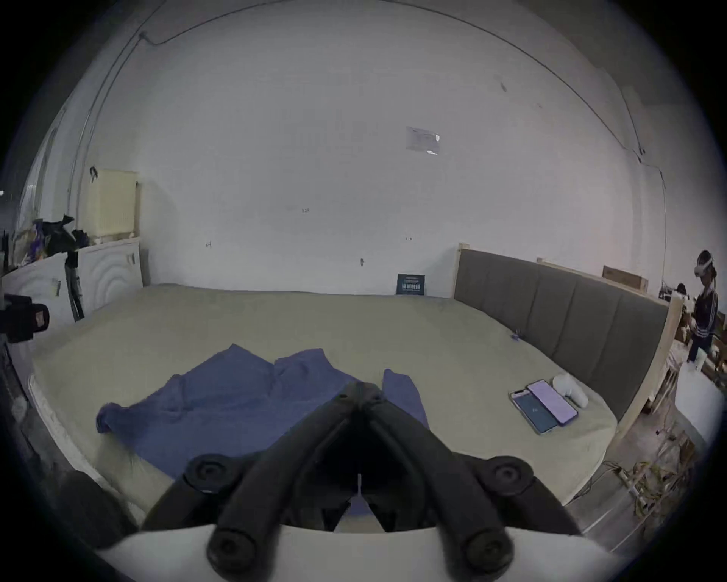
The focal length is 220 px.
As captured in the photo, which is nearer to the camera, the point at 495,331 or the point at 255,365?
the point at 255,365

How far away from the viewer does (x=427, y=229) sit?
1228mm

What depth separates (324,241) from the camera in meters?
1.183

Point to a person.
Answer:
(704, 306)

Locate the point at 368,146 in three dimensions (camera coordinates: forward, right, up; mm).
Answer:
(1072, 30, 843)

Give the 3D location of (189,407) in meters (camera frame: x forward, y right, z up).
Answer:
(0.305, -0.357, -0.240)

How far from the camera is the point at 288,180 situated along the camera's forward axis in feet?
3.531

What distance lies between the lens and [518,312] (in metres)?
0.691

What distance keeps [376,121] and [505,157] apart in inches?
37.58

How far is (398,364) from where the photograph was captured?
56.0 cm

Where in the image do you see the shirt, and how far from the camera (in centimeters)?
[236, 398], 36.9 centimeters

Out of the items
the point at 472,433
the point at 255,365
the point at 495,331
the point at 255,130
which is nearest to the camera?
the point at 472,433

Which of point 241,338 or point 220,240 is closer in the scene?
point 241,338

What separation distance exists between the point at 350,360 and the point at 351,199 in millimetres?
909

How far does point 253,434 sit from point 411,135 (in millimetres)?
1516

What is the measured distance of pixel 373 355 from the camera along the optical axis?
0.603 metres

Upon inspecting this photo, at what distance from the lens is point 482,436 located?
314 millimetres

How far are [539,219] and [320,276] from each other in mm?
1720

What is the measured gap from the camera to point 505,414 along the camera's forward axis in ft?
1.178

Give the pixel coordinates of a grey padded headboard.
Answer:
(570, 318)
